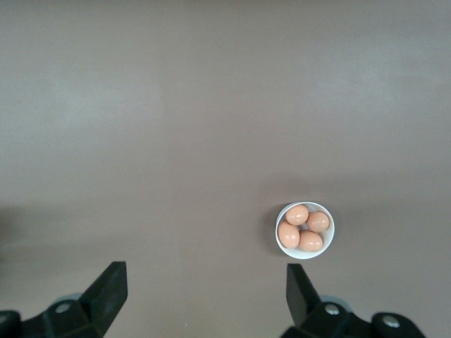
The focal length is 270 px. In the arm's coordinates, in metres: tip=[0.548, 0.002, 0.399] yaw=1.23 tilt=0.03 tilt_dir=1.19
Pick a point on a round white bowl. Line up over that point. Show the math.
Round white bowl: pixel (306, 204)
Spot straight below the gripper: (213, 176)
Offset right in the image ≈ 0.186 m
Offset up in the image ≈ -0.059 m
Image right, in the arm's axes = (cos(yaw), sin(yaw)) = (cos(1.23), sin(1.23)) = (0.334, 0.942)
Image up, in the arm's axes = (-sin(yaw), cos(yaw)) = (-0.942, 0.334)
Move = offset right × image right + offset up × image up = 0.186 × (0.334, 0.942) + (-0.059) × (-0.942, 0.334) = (0.118, 0.156) m
Goal = tip + move = (0.548, 0.002) + (0.118, 0.156) = (0.666, 0.158) m
Distance to move = √(0.118² + 0.156²) = 0.196 m
Lined up already (within 0.02 m)? 0.196 ≥ 0.02, so no
